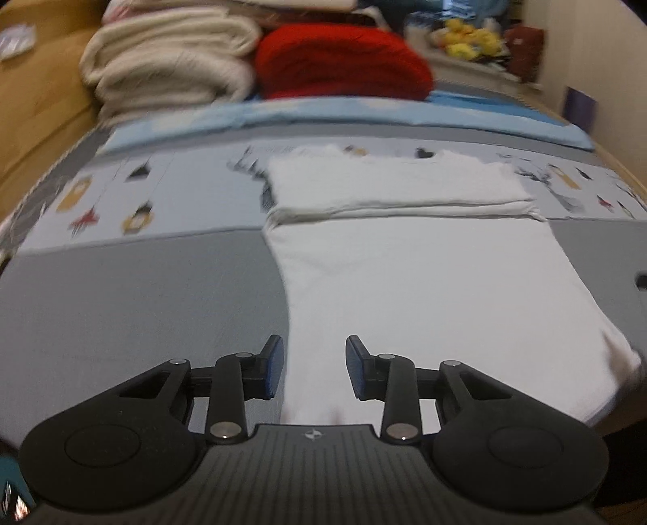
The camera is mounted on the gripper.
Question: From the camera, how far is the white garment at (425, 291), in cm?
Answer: 33.4 cm from the camera.

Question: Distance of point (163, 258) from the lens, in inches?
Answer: Approximately 14.6 in.

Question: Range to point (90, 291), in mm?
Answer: Close to 329 mm.

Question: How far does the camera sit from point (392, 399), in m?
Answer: About 0.075 m from the camera.

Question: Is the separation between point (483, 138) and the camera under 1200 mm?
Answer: Yes

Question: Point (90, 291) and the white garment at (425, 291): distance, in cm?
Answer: Looks like 43.6 cm.

